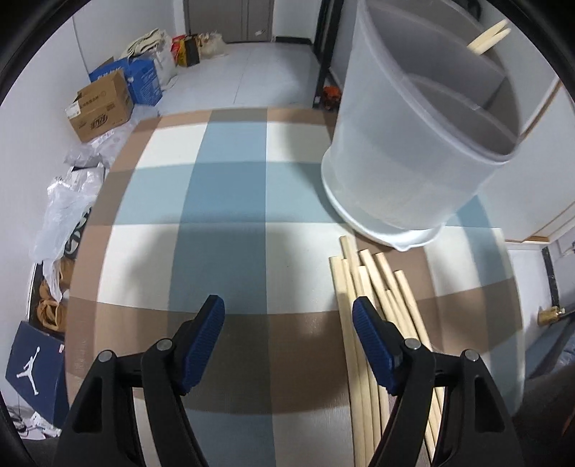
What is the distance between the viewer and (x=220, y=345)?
115 millimetres

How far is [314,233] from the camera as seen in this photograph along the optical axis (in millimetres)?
152

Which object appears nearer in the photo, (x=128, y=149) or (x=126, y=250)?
(x=126, y=250)

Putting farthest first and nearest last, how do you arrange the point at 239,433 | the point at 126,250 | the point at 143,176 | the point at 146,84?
1. the point at 146,84
2. the point at 143,176
3. the point at 126,250
4. the point at 239,433

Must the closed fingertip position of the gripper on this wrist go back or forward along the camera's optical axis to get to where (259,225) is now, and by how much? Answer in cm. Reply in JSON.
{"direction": "forward", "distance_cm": 2.0}

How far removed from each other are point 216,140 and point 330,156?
0.110 meters

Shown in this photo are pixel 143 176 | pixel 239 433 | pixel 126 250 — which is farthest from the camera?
pixel 143 176

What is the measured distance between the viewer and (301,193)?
0.166 m

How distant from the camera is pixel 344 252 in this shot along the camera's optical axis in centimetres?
14.8

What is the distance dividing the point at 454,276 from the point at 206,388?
7.92 inches

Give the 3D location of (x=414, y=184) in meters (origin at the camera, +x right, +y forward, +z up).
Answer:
(0.063, 0.094, 0.030)

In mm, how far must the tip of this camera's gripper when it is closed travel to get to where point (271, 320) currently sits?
14

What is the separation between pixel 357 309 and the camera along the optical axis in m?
0.105

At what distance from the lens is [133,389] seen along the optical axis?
0.093 m

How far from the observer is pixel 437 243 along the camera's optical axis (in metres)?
0.158

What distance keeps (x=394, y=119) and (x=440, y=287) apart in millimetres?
133

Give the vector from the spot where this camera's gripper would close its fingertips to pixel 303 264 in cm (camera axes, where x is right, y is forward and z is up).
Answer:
(1.1, 1.1, 2.2)

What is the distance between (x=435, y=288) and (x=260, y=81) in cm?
133.5

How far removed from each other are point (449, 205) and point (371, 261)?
0.065 m

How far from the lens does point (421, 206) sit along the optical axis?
0.344ft

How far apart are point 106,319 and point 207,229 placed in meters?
0.101

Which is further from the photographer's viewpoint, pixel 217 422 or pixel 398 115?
pixel 217 422

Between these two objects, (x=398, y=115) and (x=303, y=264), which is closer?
(x=398, y=115)

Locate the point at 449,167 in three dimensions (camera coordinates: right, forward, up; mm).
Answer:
(72, 74, 34)

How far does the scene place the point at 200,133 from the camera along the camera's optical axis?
188 millimetres

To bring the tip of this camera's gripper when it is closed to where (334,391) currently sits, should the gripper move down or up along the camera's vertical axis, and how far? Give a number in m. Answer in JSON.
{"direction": "down", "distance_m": 0.051}

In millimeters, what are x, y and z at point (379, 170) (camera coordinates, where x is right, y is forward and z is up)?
(47, 102, 38)
